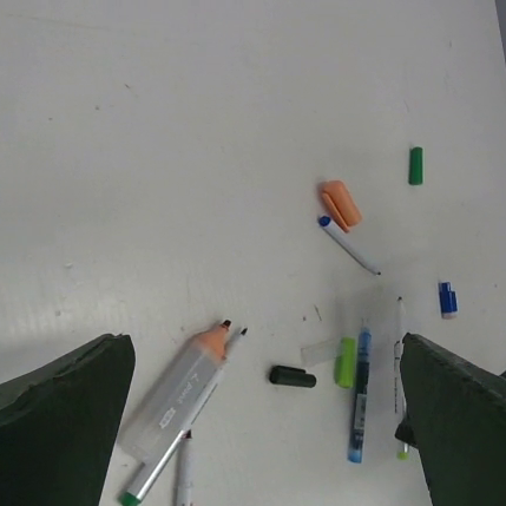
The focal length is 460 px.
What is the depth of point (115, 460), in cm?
26.5
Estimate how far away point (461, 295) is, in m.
0.535
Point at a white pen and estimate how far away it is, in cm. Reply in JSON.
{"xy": [324, 221], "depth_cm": 38.8}
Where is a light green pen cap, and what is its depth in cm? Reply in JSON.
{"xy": [346, 365], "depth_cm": 38.6}
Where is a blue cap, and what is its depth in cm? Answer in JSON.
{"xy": [447, 297], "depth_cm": 49.8}
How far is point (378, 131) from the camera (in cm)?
45.5
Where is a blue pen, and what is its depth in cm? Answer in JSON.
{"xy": [363, 342], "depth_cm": 41.0}
